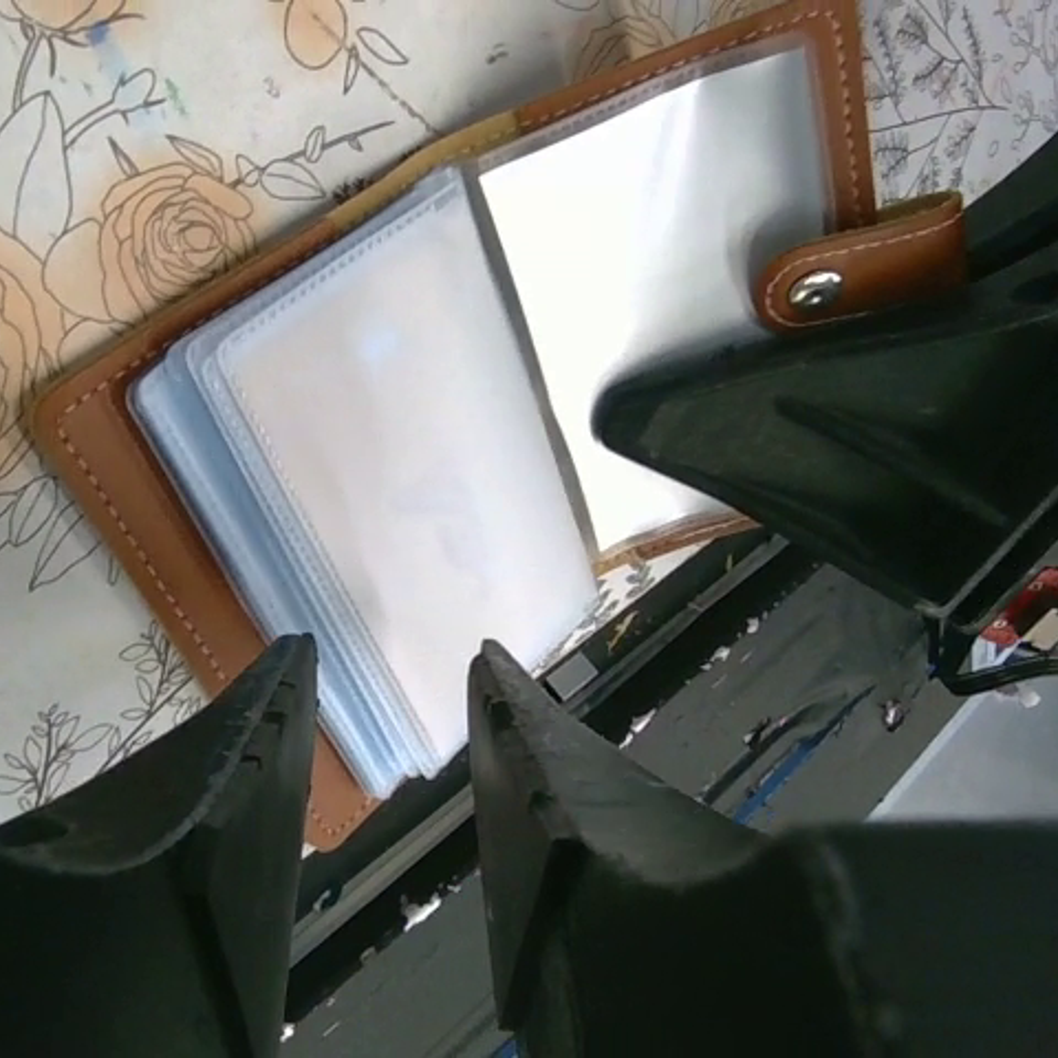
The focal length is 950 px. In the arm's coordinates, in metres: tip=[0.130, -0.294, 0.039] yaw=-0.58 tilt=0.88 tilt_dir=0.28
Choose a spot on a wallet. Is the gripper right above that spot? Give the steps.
Wallet: at (697, 247)
Going straight down, the gripper lands at: (338, 634)
Gap right in the image ≈ 0.074 m
Gap up in the image ≈ 0.064 m
Image right, in the arm's axes = (cos(yaw), sin(yaw)) = (cos(-0.58), sin(-0.58)) = (0.836, -0.548)
Image up, in the arm's axes = (-sin(yaw), cos(yaw)) = (0.548, 0.836)
Move = gap right · image right + gap up · image up = 0.074 · (0.836, -0.548) + 0.064 · (0.548, 0.836) = (0.097, 0.013) m
New position = tip + move = (0.130, -0.294) + (0.097, 0.013) = (0.227, -0.281) m
Length of the move = √(0.097² + 0.013²) = 0.098 m
Lined up (within 0.02 m)? 0.098 ≥ 0.02, so no
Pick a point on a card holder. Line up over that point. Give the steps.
Card holder: at (89, 435)
Going straight down, the gripper lands at: (338, 634)
Gap right in the image ≈ -0.036 m
Gap up in the image ≈ 0.035 m
Image right, in the arm's axes = (cos(yaw), sin(yaw)) = (cos(-0.58), sin(-0.58)) = (0.836, -0.548)
Image up, in the arm's axes = (-sin(yaw), cos(yaw)) = (0.548, 0.836)
Move = gap right · image right + gap up · image up = -0.036 · (0.836, -0.548) + 0.035 · (0.548, 0.836) = (-0.011, 0.049) m
New position = tip + move = (0.130, -0.294) + (-0.011, 0.049) = (0.119, -0.245) m
Length of the move = √((-0.011)² + 0.049²) = 0.050 m
Lined up before the move (within 0.02 m)? 0.050 ≥ 0.02, so no
